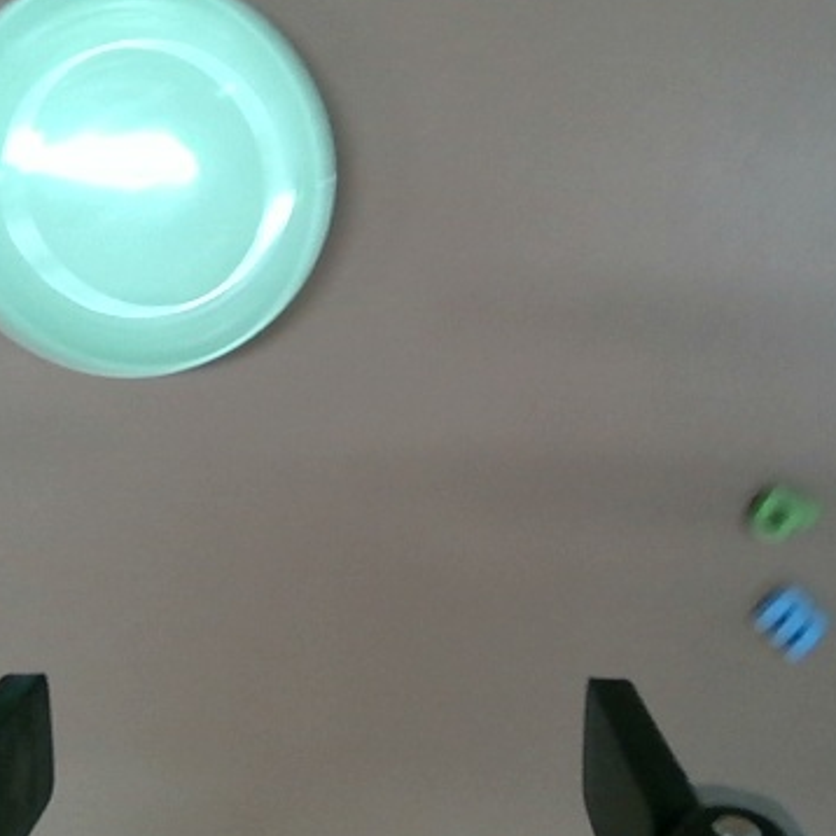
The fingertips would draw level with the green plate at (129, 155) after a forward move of 32.1 cm.
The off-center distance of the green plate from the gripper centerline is 11.8 cm to the left.
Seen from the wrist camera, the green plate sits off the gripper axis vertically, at 15.5 cm up.
